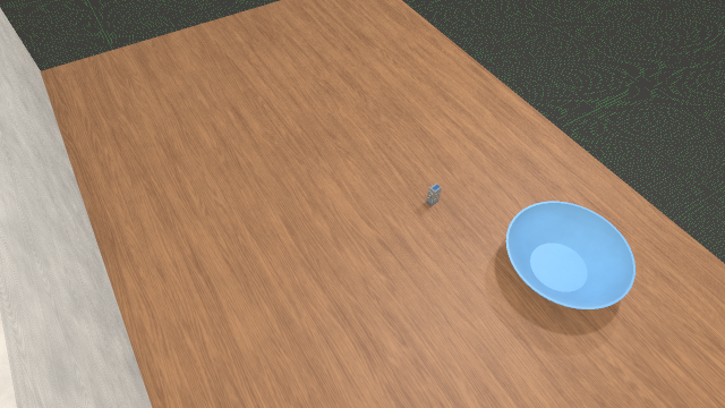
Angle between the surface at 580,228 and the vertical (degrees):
47
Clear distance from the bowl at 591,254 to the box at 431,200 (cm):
16.9
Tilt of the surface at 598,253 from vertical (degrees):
50
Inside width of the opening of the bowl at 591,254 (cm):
24.1
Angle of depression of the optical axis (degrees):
53
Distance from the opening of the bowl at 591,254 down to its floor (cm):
6.2
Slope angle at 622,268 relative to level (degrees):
50
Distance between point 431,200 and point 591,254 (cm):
35.6
